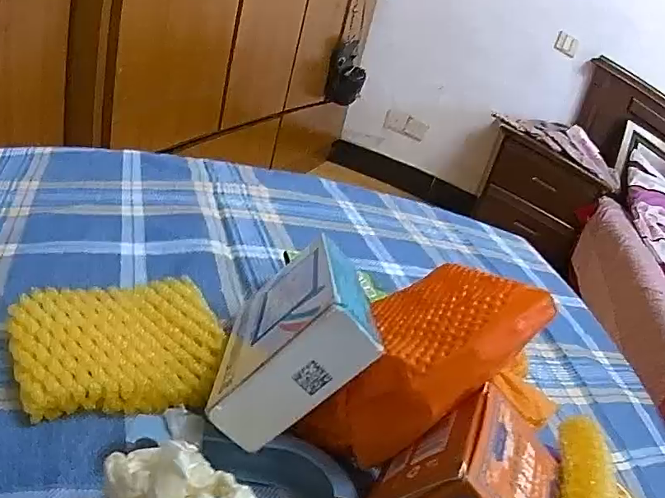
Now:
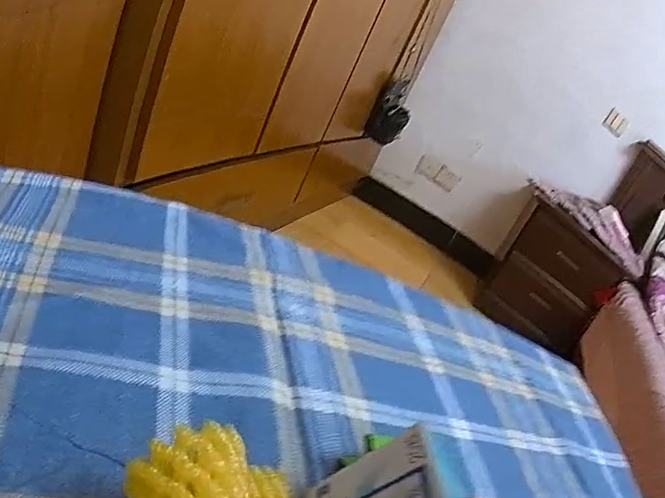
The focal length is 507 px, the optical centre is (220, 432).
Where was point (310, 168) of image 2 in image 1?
[278, 138]
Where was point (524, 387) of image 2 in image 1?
[463, 246]
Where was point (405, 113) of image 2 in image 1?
[361, 72]
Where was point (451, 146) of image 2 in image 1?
[414, 96]
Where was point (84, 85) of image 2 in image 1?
[47, 91]
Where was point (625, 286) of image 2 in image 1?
[604, 200]
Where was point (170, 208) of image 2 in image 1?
[126, 154]
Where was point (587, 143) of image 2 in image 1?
[544, 69]
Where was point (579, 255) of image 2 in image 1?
[554, 177]
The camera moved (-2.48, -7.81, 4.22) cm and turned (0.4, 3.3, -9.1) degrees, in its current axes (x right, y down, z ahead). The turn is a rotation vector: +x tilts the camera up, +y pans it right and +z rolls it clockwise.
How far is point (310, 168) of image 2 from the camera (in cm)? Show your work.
Same point in image 1: (278, 138)
Lens distortion: too large to triangulate
Estimated depth ≈ 132.5 cm
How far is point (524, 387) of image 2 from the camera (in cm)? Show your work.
Same point in image 1: (463, 246)
Lens distortion: too large to triangulate
Estimated depth ≈ 30.2 cm
